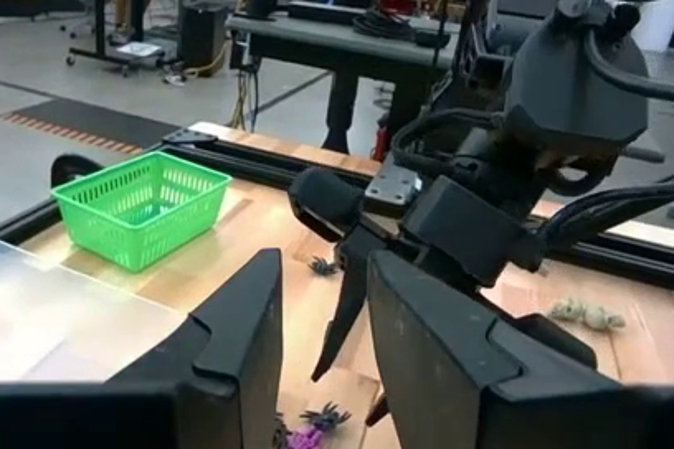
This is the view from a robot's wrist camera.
tcp to the black spider seen at (327, 420) along the approach axis, how far
(in inches) Number only.
Answer: 7.4
Find the gripper-frame vertical offset from the pointing axis to the black spider seen at (327, 420). (in inches) Number only. Positive means down.
Answer: 8.7
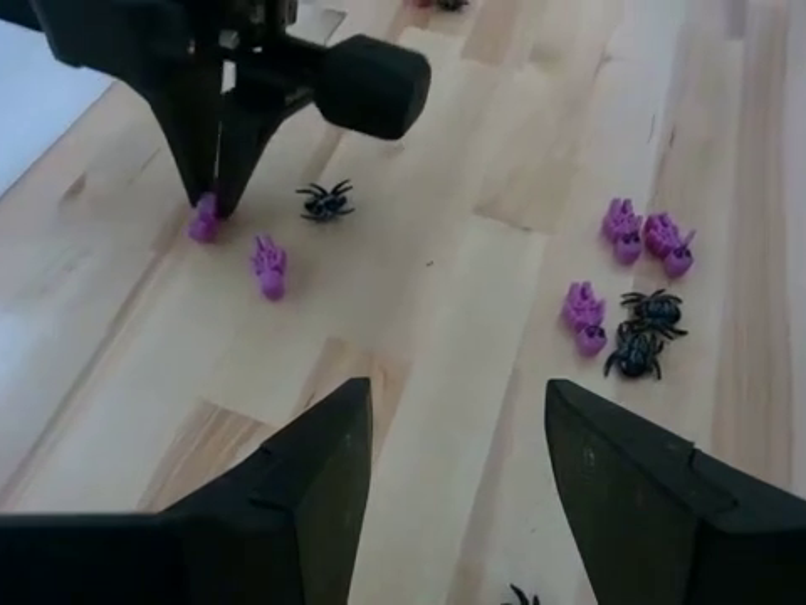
tcp to the black spider seen at (326, 204) along the approach axis, how far
(in inches) Number only.
Answer: 7.8
Find the gripper-frame vertical offset from the pointing axis to the black spider seen at (326, 204). (in inches) Number only. Positive means down.
Answer: -0.3
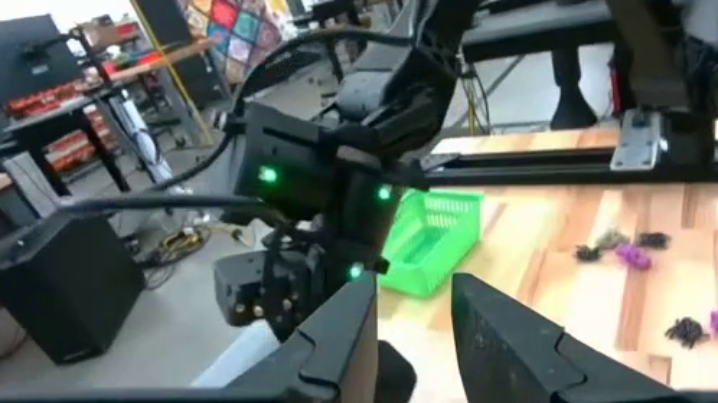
tcp to the black spider seen at (684, 331) along the approach axis, how far
(in inches) Number only.
Answer: 9.2
Find the gripper-frame vertical offset from the pointing axis to the black spider seen at (684, 331). (in inches) Number only. Use signs: + is down.
Answer: 6.8
